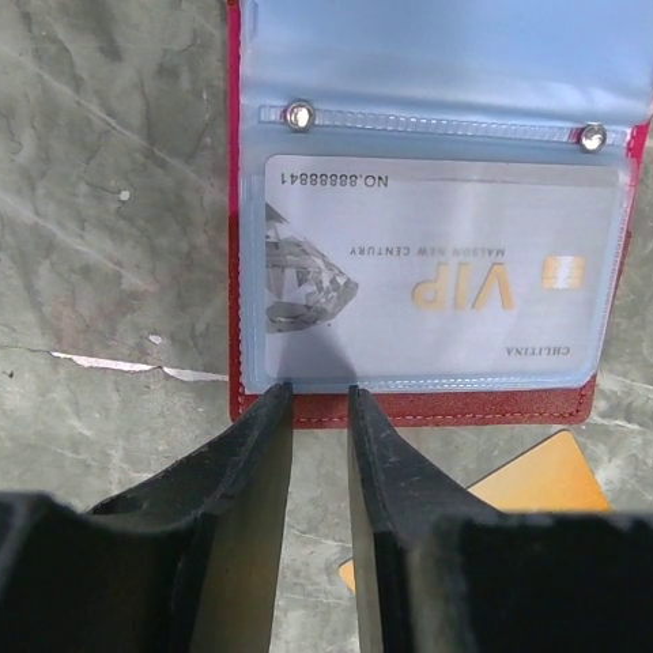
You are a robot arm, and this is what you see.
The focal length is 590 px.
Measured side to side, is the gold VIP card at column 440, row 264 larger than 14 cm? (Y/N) N.
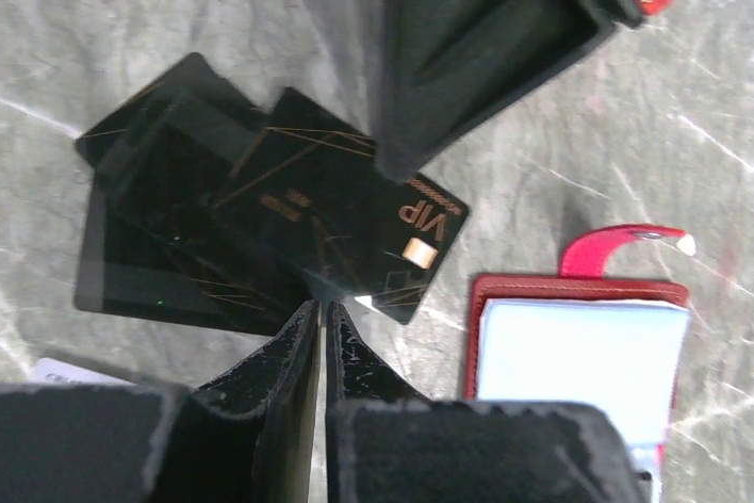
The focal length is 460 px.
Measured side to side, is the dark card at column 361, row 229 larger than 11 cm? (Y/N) N.
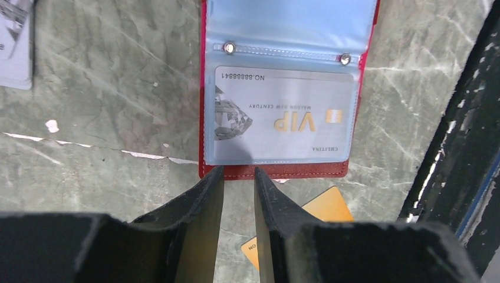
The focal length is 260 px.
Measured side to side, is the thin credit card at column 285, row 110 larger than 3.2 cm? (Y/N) Y.
